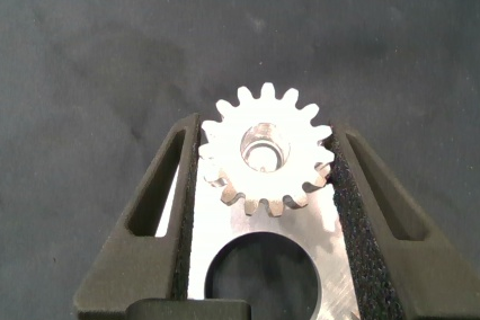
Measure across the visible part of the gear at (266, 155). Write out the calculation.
Physical size ≈ 3.7 cm
Edge pixels: (261, 94), (272, 216)
Size in pixels = sqrt((272 - 261)^2 + (216 - 94)^2) = 122 px
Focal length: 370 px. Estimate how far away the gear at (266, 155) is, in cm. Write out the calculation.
Distance from the camera = focal length * physical size / size in pixels = 370 * 3.7 / 122 = 11.2 cm
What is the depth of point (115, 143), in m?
0.174
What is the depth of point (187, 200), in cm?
9.0
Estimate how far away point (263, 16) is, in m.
0.184
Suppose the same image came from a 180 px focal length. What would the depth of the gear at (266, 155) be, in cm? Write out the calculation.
Distance from the camera = focal length * physical size / size in pixels = 180 * 3.7 / 122 = 5.5 cm
